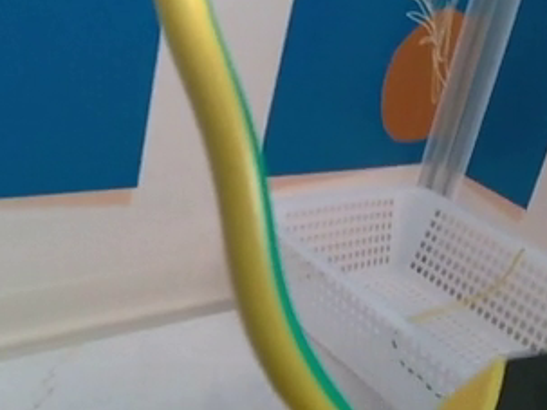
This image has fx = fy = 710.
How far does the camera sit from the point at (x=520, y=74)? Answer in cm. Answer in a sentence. The estimated depth of the point at (x=520, y=74) from the camera is 77.6cm.
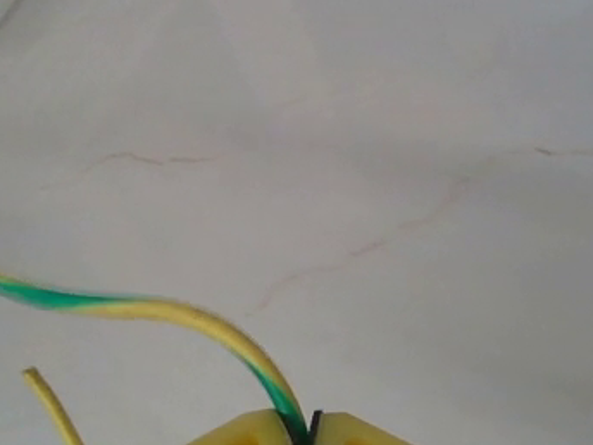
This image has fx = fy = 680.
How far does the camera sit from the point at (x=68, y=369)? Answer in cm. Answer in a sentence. The estimated depth of the point at (x=68, y=369) from the camera is 35.6cm.
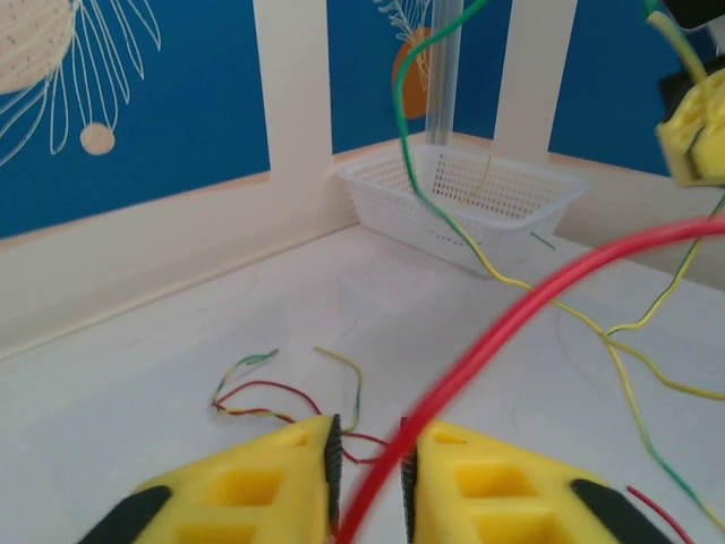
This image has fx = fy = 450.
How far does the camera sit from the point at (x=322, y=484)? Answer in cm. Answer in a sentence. The estimated depth of the point at (x=322, y=484) from the camera is 6.6cm.
